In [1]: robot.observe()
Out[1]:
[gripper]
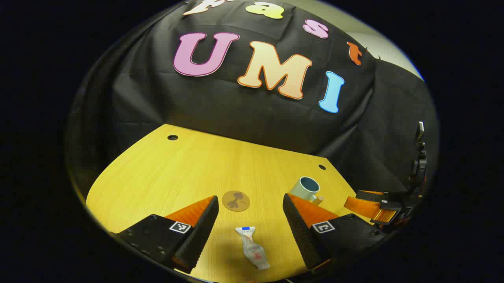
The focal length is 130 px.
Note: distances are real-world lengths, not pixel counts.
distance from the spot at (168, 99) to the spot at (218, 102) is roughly 27.7 cm
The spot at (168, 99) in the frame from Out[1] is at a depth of 51.0 cm.
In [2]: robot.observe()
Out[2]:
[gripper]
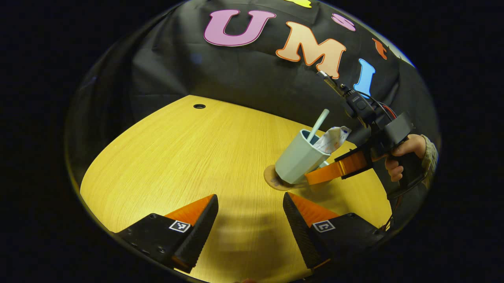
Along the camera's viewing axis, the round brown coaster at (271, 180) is 26.6 cm out.
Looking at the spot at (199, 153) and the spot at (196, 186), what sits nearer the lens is the spot at (196, 186).
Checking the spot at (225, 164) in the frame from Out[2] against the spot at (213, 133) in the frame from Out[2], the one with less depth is the spot at (225, 164) in the frame from Out[2].
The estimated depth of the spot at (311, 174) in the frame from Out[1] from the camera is 56.2 cm.
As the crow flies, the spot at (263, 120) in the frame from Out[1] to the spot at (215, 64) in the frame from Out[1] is 40.2 cm.
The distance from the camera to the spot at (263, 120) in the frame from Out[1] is 64.2 cm.
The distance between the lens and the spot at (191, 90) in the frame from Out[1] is 50.8 cm.
